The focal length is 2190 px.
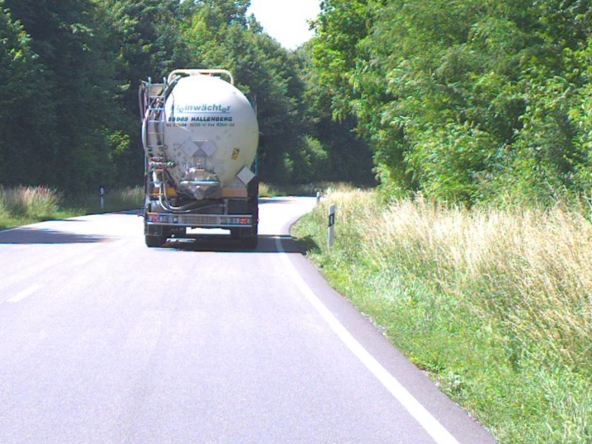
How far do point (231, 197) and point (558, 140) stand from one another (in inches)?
554

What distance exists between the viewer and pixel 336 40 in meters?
66.8

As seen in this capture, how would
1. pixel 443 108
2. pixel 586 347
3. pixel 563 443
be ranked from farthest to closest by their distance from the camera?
pixel 443 108
pixel 586 347
pixel 563 443

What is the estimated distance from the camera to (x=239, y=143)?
45.8 m

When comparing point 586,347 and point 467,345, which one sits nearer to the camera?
point 586,347

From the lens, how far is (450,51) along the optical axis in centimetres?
4750

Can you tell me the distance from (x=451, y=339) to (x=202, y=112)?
26.7 meters

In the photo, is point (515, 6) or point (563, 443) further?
point (515, 6)

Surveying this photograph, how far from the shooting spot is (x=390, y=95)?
2382 inches

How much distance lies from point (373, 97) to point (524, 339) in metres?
48.8

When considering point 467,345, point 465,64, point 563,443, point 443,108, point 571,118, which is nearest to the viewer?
point 563,443

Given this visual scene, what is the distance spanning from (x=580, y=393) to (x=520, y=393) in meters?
1.06

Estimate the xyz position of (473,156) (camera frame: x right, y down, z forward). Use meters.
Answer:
(3.69, -1.36, 45.89)

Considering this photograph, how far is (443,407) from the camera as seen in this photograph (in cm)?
1482

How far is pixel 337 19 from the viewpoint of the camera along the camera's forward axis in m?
65.7

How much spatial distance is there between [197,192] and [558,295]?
28597 millimetres

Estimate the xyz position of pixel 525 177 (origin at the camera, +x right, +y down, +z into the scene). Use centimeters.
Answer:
(413, -80, 3960)

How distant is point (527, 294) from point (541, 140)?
22.9 metres

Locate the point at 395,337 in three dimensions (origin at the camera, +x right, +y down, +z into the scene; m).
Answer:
(0.96, 1.12, 21.29)

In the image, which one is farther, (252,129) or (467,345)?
(252,129)

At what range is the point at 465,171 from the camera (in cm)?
4641

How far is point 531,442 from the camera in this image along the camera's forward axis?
505 inches

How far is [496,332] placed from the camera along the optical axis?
19359mm
